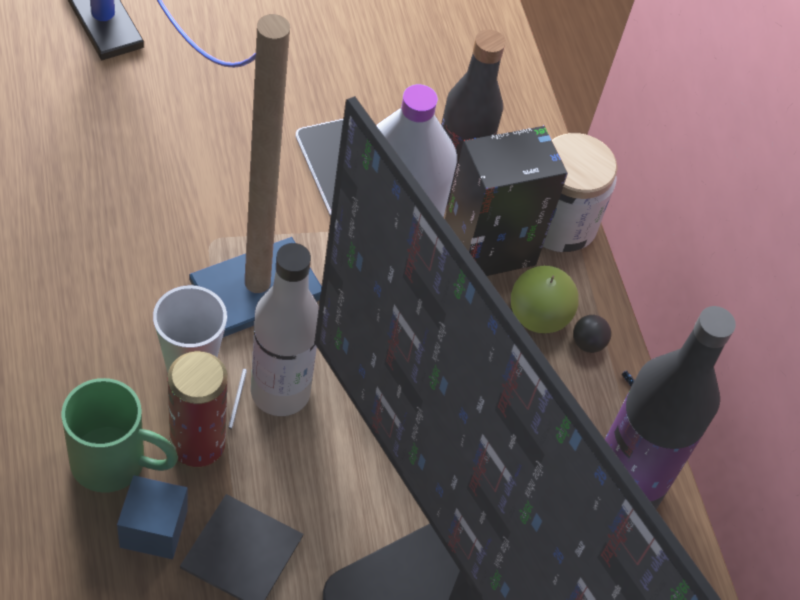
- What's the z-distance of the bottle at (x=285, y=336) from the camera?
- 1.3m
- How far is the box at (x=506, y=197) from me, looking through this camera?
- 1.4m
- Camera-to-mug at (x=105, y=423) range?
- 1.4m
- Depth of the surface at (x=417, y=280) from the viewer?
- 1.0m
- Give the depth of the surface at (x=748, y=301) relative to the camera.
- 1.8m
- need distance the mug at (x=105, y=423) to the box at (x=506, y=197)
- 0.4m
